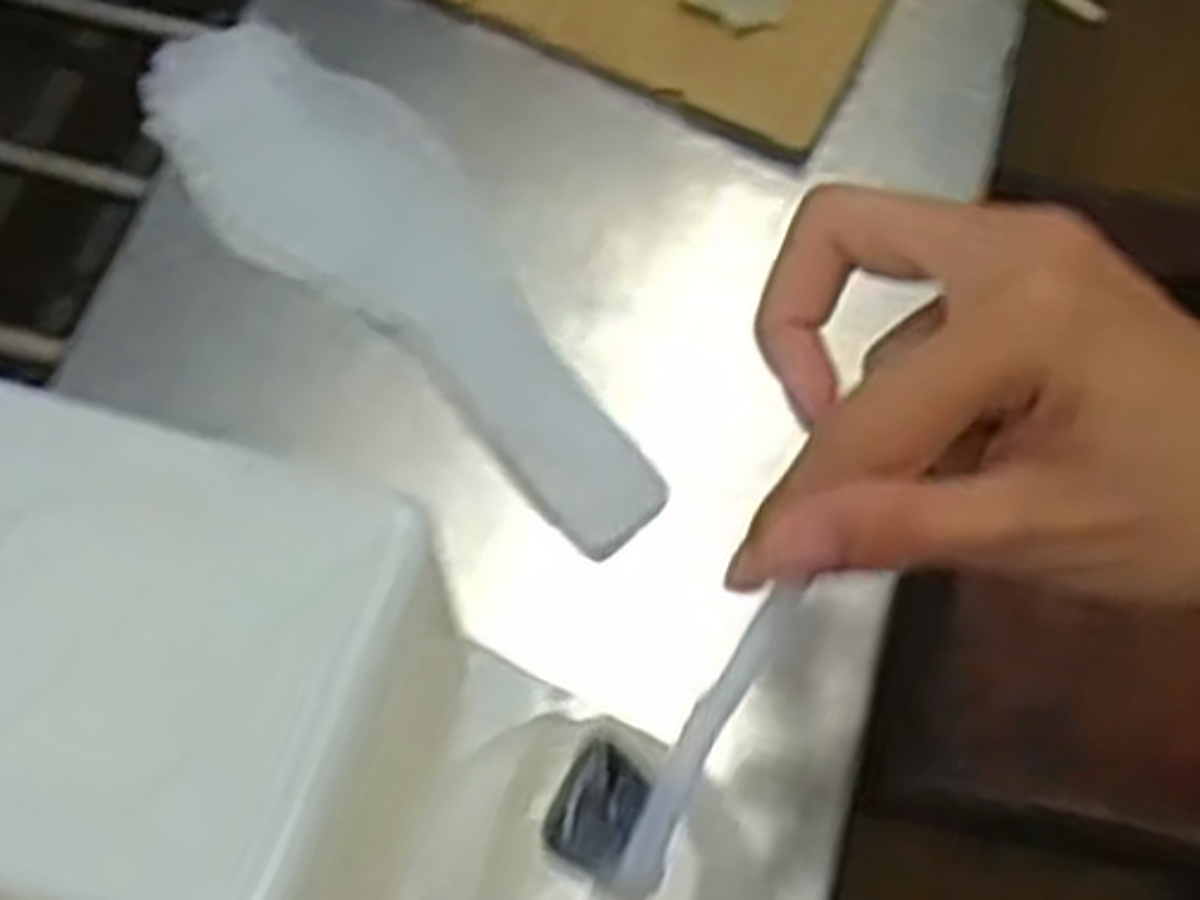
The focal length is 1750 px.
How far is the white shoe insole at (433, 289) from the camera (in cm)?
49.6
